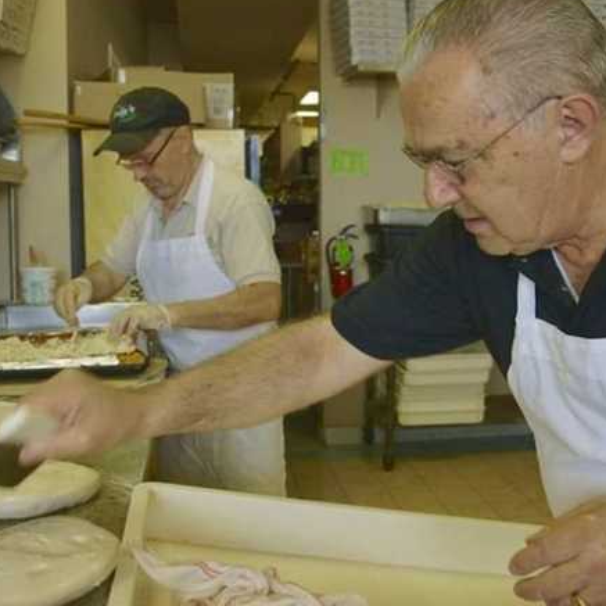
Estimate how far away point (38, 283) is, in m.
3.15
